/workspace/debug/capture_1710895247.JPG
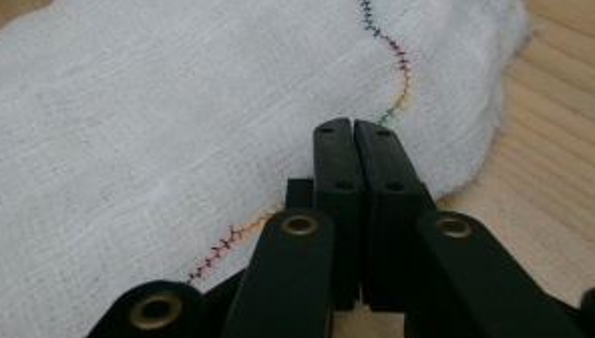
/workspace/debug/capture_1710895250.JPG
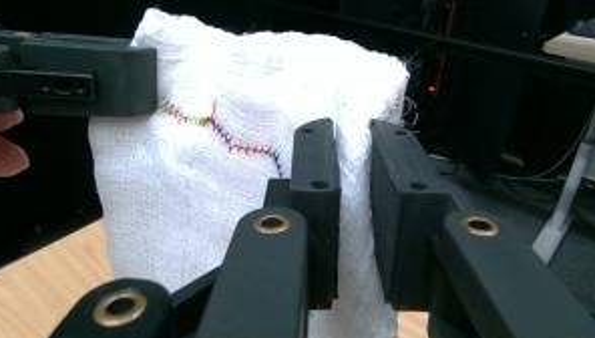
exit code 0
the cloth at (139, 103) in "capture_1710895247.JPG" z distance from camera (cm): 13
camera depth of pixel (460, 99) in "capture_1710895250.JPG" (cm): 179
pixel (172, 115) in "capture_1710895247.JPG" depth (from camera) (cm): 13
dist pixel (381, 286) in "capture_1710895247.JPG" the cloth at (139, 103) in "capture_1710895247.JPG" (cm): 9
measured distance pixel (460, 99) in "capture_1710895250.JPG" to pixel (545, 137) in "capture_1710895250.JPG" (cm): 41
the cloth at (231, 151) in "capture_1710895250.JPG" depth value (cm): 15
